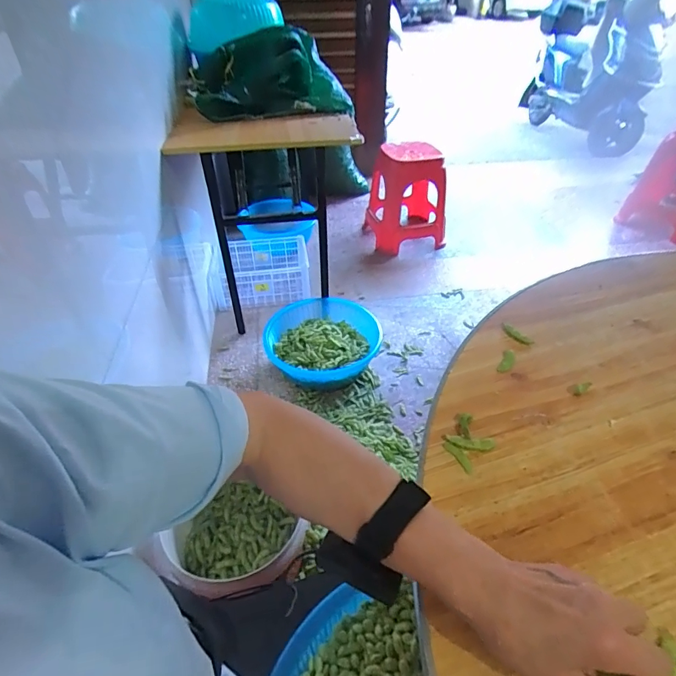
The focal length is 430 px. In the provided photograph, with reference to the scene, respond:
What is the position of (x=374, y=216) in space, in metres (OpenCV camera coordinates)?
(0.208, -0.691, 2.454)

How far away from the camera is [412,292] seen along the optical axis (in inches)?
78.32

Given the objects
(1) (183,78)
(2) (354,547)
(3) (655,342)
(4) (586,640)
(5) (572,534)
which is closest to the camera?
(4) (586,640)

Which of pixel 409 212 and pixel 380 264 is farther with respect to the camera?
pixel 409 212

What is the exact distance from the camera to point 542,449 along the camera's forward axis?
18.22 inches

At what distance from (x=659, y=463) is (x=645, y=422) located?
5.5 cm

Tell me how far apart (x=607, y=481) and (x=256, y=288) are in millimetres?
1644

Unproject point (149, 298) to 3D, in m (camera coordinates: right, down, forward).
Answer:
(-0.786, -0.164, 1.795)

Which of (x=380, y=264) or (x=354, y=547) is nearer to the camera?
(x=354, y=547)

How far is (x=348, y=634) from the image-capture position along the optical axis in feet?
1.515

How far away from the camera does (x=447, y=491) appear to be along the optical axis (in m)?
0.430

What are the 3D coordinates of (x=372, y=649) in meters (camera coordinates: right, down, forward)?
(0.036, 0.323, 0.446)

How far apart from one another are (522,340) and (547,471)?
0.207 m

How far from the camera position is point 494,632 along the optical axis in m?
0.284

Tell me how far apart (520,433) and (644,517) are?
0.130m

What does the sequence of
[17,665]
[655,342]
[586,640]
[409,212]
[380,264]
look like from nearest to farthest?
[17,665], [586,640], [655,342], [380,264], [409,212]

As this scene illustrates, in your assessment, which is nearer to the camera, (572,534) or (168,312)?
(572,534)

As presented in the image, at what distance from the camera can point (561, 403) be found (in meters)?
0.509

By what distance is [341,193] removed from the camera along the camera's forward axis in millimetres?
2753

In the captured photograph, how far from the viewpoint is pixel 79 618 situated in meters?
0.209

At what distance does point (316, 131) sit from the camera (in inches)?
56.74

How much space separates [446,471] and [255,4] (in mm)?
1585

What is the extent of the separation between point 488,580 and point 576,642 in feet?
0.191
